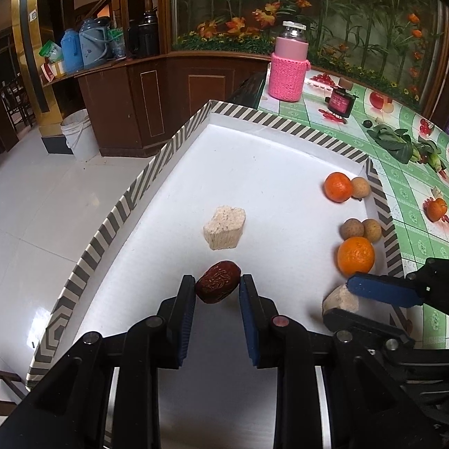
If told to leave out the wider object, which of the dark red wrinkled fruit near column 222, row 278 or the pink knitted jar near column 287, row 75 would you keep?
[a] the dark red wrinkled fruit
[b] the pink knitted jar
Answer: a
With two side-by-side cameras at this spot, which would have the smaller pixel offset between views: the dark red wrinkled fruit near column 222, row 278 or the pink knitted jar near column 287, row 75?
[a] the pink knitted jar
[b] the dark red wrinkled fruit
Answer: a
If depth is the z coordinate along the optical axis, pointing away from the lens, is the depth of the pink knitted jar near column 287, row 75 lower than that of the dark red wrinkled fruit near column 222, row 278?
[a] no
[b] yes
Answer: a
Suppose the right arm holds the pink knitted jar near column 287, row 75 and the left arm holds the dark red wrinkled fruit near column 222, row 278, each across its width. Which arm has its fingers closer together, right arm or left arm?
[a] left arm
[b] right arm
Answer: a
